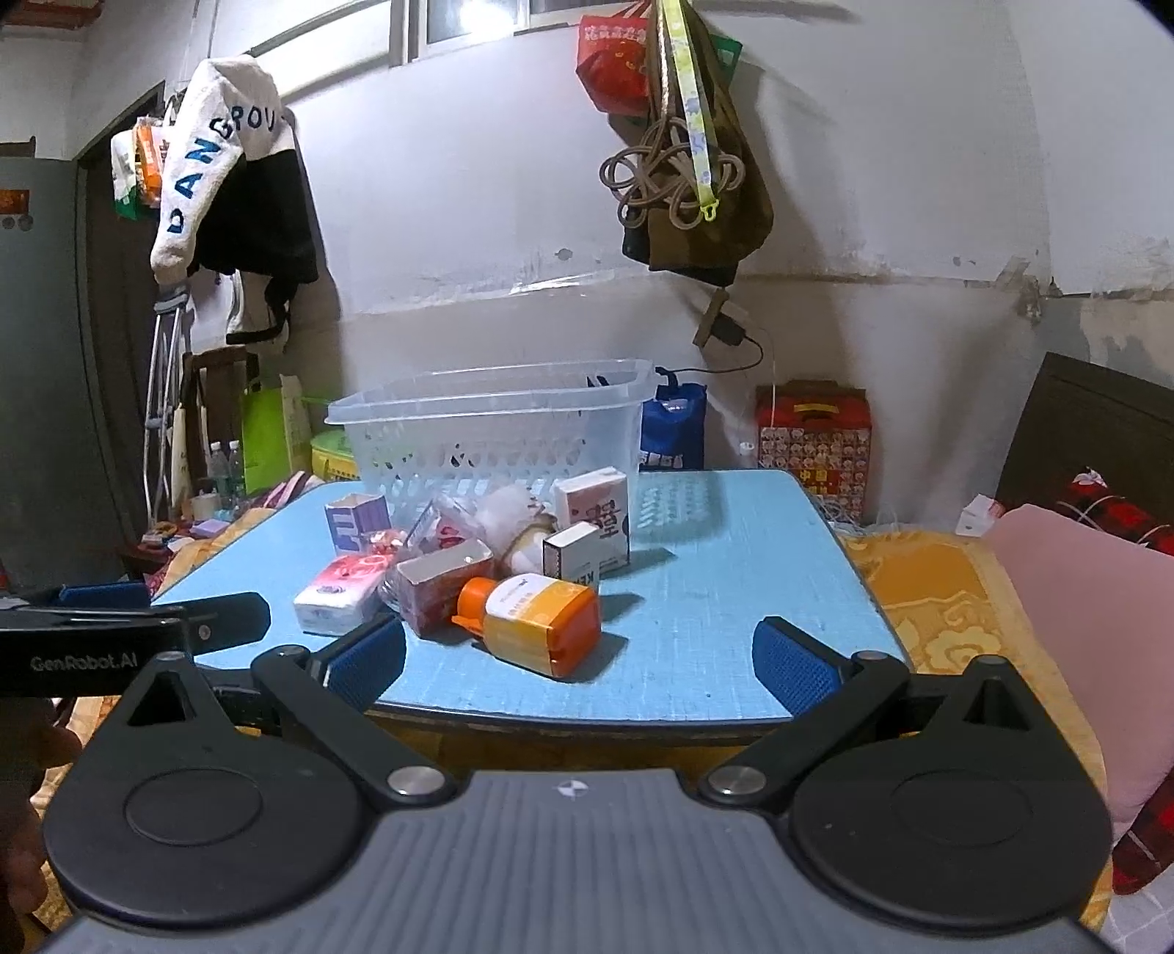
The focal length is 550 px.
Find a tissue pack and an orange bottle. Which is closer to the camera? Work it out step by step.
Tissue pack: pixel (340, 591), depth ≈ 32.9 cm
Orange bottle: pixel (539, 613), depth ≈ 27.6 cm
Comparison: 27.6 < 32.9
Closer: orange bottle
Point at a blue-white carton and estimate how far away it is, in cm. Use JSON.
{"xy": [356, 521], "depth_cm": 40.3}
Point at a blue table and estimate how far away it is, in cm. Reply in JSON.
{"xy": [704, 616], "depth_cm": 32.6}
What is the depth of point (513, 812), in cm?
5.2
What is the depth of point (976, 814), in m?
0.04
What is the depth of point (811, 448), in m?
1.09
